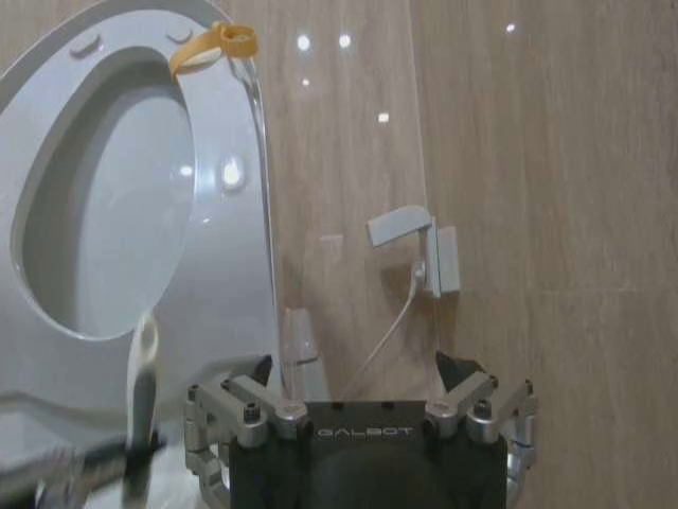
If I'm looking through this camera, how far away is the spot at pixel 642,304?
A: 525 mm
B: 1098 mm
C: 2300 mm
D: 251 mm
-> D
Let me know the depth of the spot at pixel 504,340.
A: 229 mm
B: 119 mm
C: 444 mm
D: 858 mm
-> C
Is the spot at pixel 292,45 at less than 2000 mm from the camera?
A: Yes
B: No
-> A
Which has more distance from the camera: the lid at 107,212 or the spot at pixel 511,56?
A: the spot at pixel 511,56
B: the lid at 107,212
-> B
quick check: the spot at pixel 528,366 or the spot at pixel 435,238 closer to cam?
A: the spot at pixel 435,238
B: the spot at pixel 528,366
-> B
